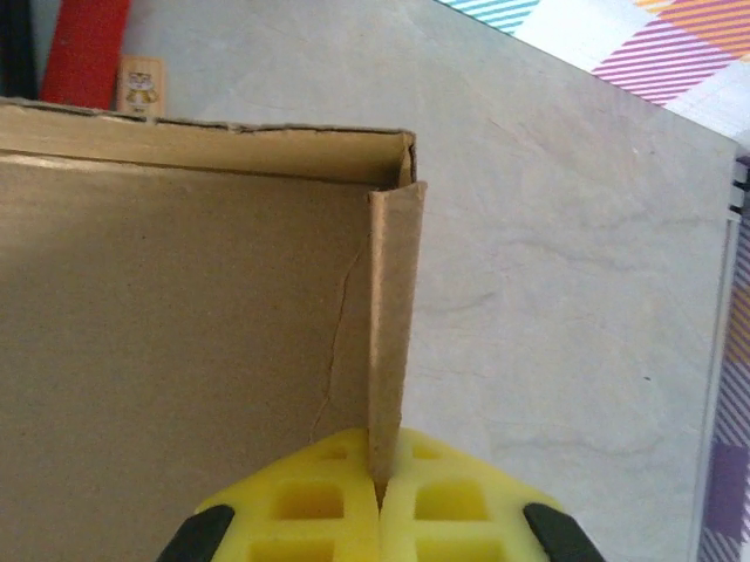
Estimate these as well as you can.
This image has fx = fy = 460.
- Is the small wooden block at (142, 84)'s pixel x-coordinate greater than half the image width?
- no
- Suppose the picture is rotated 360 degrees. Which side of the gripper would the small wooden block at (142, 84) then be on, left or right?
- left
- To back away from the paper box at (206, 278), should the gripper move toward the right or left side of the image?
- right
